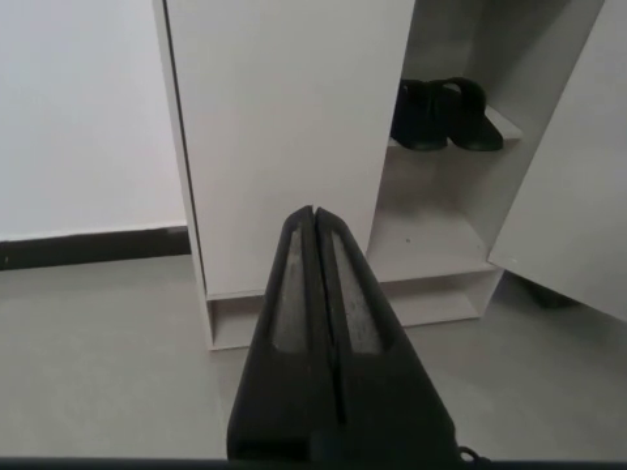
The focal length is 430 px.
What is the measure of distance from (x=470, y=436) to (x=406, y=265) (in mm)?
273

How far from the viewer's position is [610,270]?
0.625 metres

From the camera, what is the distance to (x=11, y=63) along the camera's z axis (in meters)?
0.600

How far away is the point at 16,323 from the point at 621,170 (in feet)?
3.133

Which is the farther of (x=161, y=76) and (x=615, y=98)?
(x=161, y=76)

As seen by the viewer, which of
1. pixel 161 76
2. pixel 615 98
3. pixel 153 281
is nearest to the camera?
pixel 615 98

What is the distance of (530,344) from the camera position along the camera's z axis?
790mm

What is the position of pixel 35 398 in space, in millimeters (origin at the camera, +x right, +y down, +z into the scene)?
(-434, 256, 629)

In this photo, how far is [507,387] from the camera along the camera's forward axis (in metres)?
0.722

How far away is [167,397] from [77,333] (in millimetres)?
215

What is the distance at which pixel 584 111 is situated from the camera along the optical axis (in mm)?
547

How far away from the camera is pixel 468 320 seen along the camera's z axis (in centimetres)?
81.9

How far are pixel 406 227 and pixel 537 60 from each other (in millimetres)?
318

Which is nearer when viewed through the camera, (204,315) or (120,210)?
(204,315)

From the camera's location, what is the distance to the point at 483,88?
73.2cm

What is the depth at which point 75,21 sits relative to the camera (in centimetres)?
58.8

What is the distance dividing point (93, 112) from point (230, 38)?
1.283ft

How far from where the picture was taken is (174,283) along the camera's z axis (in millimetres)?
814

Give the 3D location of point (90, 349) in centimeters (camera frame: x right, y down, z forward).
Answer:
(-38.2, 19.5, 69.9)

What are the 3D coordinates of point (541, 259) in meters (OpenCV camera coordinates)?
(0.342, 0.037, 0.673)

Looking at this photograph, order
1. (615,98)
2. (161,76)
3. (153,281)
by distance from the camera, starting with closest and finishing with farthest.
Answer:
(615,98)
(161,76)
(153,281)

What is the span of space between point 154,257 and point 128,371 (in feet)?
0.823
